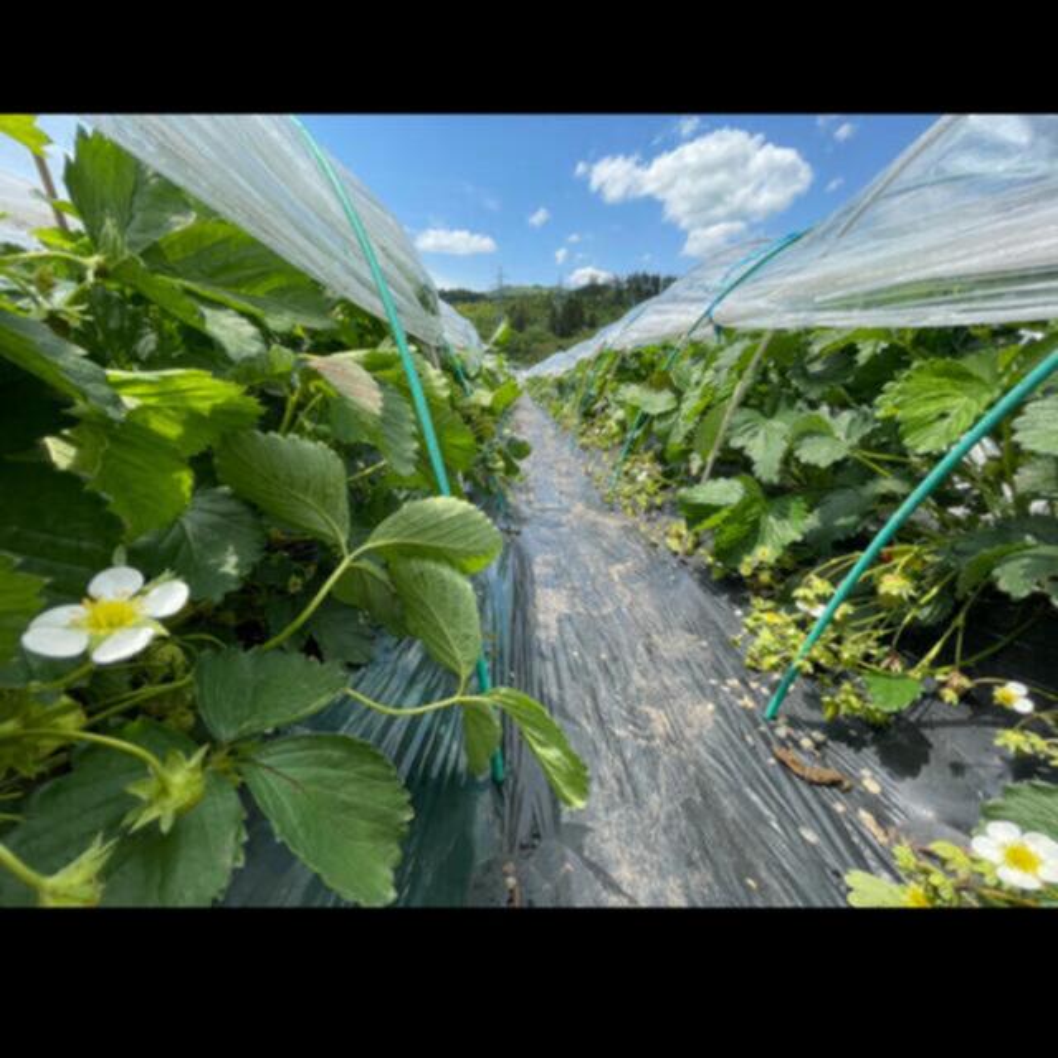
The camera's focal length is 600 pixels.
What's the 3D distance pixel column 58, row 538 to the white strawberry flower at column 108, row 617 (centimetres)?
Best guess: 2.8 cm.

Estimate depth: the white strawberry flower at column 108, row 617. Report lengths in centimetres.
About 10.6 cm from the camera.

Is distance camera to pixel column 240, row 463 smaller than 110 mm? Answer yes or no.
no

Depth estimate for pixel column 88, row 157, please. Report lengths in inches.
About 6.2 in from the camera.

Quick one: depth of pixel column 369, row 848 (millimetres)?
Estimated at 119 mm.

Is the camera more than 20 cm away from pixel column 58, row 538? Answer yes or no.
no

